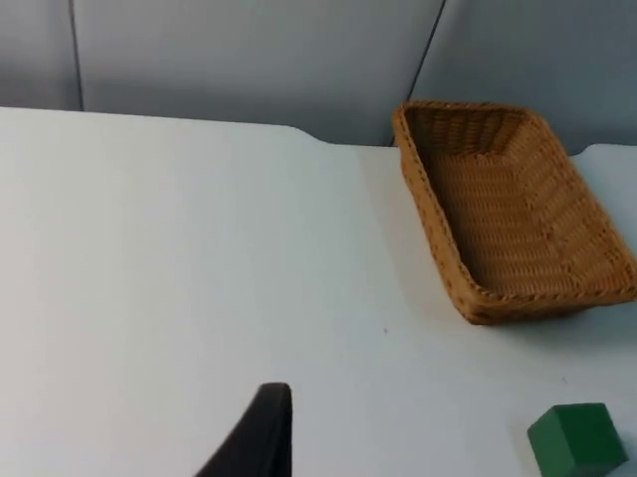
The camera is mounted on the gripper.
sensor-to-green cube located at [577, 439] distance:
49 cm
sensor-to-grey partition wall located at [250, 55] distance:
73 cm
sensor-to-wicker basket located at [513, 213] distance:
72 cm
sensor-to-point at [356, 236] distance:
66 cm
